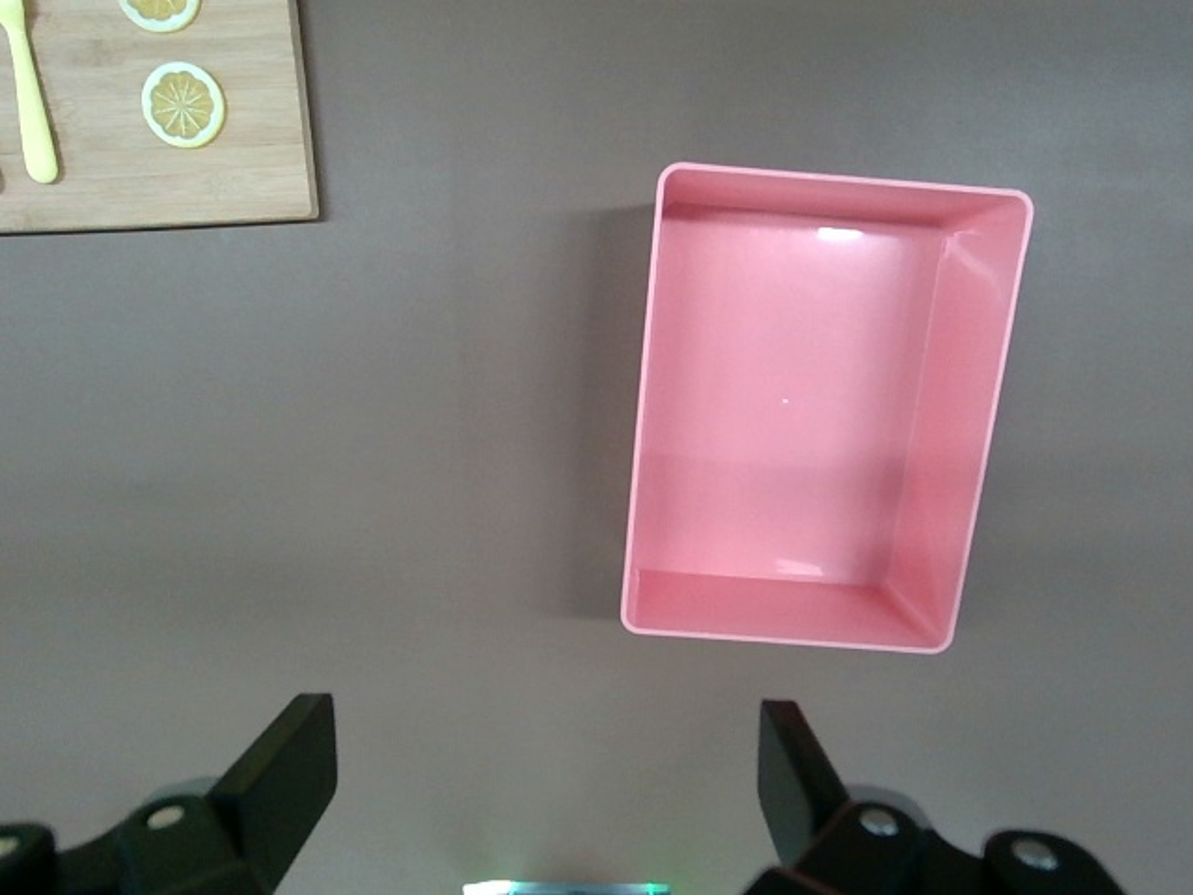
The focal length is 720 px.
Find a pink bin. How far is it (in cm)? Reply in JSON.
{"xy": [830, 316], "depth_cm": 56.9}
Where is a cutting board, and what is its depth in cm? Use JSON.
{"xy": [122, 181], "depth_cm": 53.8}
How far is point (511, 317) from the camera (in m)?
0.57
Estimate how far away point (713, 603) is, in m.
0.56
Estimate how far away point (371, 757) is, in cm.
65.1
